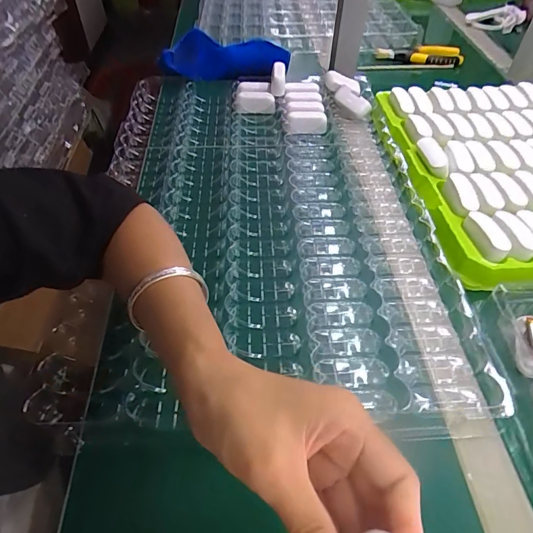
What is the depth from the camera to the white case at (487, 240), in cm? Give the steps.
Opposite edges: (469, 213), (504, 260)
Real span parallel to the image plane ≈ 6.4 cm
Span in pixels = √((504 - 469)² + (260 - 213)²) = 59 px
Focal length ≈ 400 px
Distance = focal length · real span / span in pixels = 400 · 6.4 / 59 = 43.4 cm
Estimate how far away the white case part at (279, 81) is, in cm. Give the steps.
Opposite edges: (279, 61), (277, 97)
Real span parallel to the image plane ≈ 5.9 cm
Span in pixels = √((279 - 277)² + (97 - 61)²) = 36 px
Distance = focal length · real span / span in pixels = 400 · 5.9 / 36 = 65.6 cm
